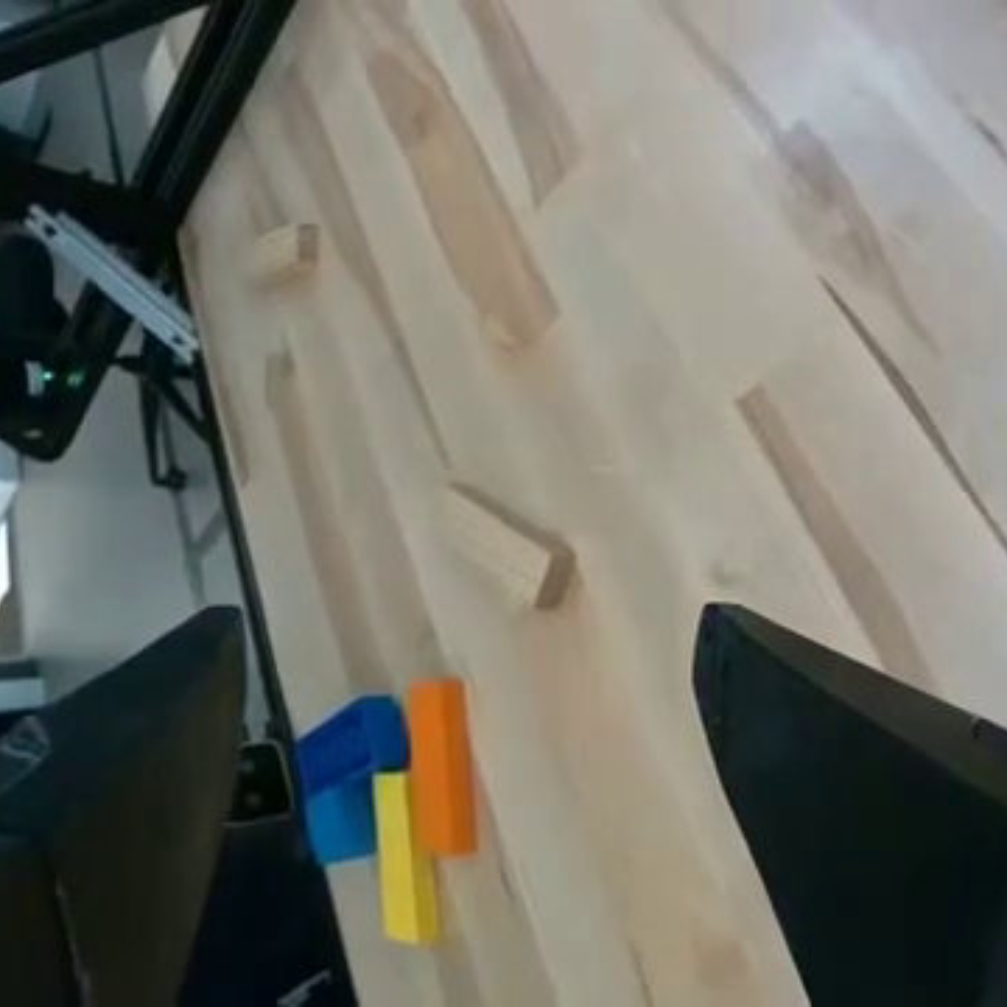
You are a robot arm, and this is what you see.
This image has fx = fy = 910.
Edge to edge, how wide is the blue block seen at (359, 745)? (Unit: meters) Just the number. Answer: 0.034
